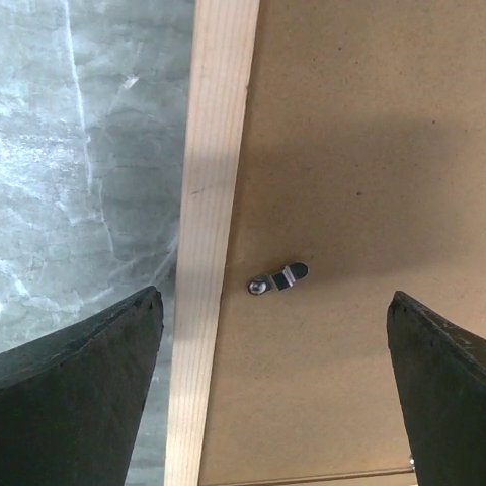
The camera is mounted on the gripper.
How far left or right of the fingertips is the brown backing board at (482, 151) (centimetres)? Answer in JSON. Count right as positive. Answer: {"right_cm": 7.3}
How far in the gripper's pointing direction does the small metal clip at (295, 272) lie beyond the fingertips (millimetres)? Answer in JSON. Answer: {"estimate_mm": 14}
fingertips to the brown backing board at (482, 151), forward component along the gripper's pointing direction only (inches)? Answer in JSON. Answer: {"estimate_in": 1.7}
